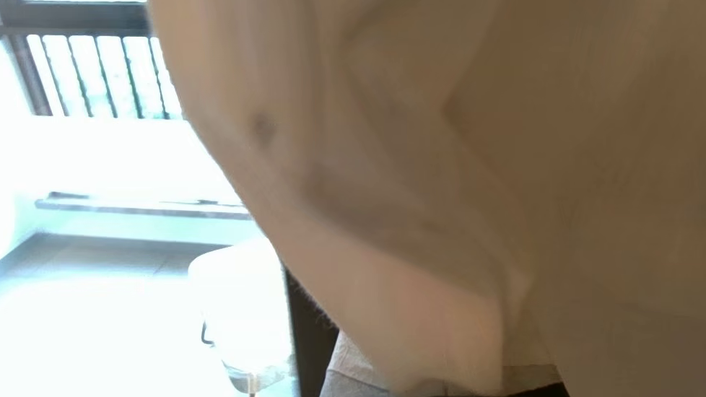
(1) which is deeper the spot at pixel (72, 232) or the chair at pixel (240, 317)
Solution: The spot at pixel (72, 232) is further away.
(2) which is deeper the spot at pixel (157, 311) or the spot at pixel (195, 391)
Solution: The spot at pixel (157, 311) is further away.
(3) How far into the scene is the spot at pixel (9, 270), counting from the camera?
Solution: It's 233 cm away.
(4) How far does the camera sit from the spot at pixel (86, 102)?
Solution: I'd say 219 cm.
(5) How far is the spot at pixel (55, 312) from where the picture was taken?
Solution: I'd say 208 cm.
